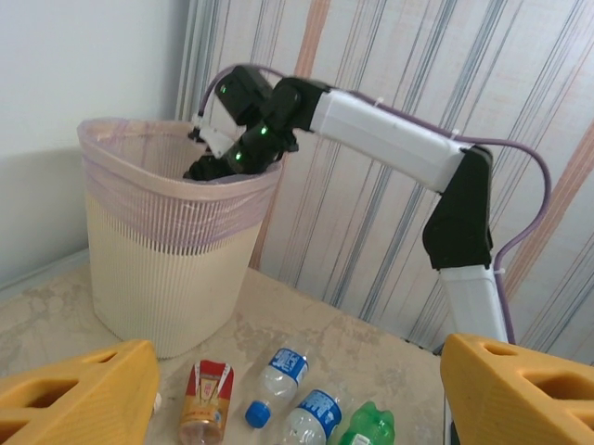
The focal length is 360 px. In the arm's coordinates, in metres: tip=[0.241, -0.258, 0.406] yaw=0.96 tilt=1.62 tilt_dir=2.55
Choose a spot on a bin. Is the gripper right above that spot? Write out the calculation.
Bin: at (172, 238)
Spot straight below the gripper: below the image
Gap right in the image ≈ -0.120 m
Gap up in the image ≈ 0.326 m
Image right, in the arm's axes = (cos(yaw), sin(yaw)) = (cos(0.96), sin(0.96)) = (0.574, 0.819)
Image up, in the arm's axes = (-sin(yaw), cos(yaw)) = (-0.819, 0.574)
Move = gap right × image right + gap up × image up = -0.120 × (0.574, 0.819) + 0.326 × (-0.819, 0.574) = (-0.336, 0.089) m
New position = tip + move = (0.241, -0.258) + (-0.336, 0.089) = (-0.095, -0.169) m
Length of the move = √((-0.336)² + 0.089²) = 0.348 m
Lined up (within 0.02 m)? 0.348 ≥ 0.02, so no
